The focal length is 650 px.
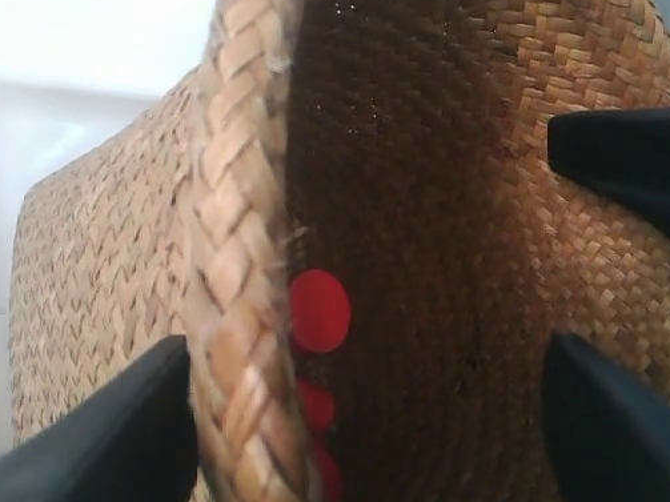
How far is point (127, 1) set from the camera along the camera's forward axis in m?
0.425

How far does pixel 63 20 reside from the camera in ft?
1.268

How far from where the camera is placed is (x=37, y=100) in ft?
1.166

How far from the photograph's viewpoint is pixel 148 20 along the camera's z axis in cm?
43.2

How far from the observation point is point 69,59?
1.249ft

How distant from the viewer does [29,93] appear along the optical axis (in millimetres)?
353

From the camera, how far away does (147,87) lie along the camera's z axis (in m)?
0.413

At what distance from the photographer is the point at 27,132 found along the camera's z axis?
13.65 inches

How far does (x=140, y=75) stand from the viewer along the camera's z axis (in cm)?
41.3
